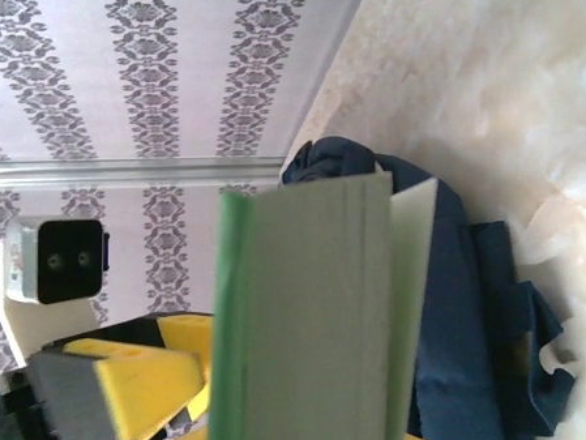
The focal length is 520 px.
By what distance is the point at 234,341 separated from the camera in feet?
0.166

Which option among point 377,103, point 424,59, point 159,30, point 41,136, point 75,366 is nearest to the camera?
point 75,366

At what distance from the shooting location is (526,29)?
26.4cm

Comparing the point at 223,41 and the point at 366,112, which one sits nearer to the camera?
the point at 366,112

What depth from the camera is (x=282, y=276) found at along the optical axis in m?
0.050

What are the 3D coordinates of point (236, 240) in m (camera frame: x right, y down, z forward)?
(-0.006, 0.002, 0.051)

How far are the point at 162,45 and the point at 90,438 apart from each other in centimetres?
49.3

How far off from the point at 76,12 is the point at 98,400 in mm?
461

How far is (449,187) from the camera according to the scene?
31.2 centimetres

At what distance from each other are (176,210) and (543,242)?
2.389 ft

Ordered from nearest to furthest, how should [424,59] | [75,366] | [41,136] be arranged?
1. [75,366]
2. [424,59]
3. [41,136]

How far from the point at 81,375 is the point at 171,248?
2.285ft

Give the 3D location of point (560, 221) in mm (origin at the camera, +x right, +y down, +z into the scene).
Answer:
(128, 1, 244)

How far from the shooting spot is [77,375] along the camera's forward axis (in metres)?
0.201

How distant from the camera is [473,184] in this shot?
317mm

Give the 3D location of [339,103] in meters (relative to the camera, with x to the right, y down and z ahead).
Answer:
(0.051, -0.126, 0.567)

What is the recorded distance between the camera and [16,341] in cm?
24.8

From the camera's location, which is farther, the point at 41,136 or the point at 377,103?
the point at 41,136

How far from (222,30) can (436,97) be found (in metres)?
0.313

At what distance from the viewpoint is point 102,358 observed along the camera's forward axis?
0.200 m

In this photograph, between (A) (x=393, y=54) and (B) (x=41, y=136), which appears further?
(B) (x=41, y=136)

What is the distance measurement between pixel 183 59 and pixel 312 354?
0.627 m

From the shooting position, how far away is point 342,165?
0.378 meters
